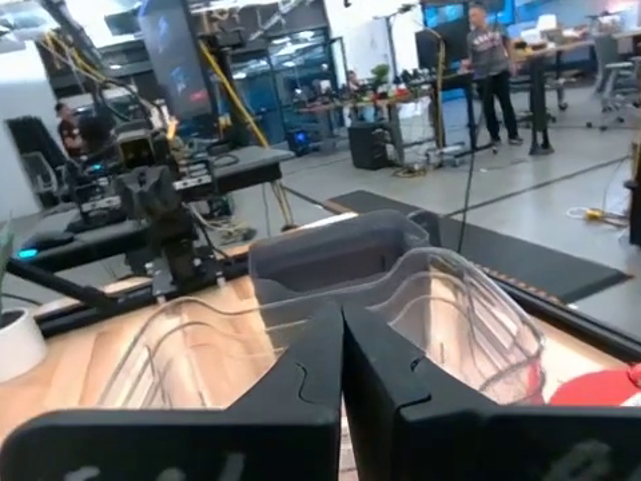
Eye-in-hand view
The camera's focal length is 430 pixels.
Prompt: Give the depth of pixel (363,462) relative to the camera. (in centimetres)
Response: ~8.0 centimetres.

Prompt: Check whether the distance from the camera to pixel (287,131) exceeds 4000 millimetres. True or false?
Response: True.

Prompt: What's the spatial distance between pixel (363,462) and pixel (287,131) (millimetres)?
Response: ~5712 millimetres.

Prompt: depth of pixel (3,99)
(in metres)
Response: ~4.611 metres.

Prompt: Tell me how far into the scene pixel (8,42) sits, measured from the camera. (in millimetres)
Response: ~4528 millimetres.

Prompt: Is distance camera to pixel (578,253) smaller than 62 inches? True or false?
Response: False.

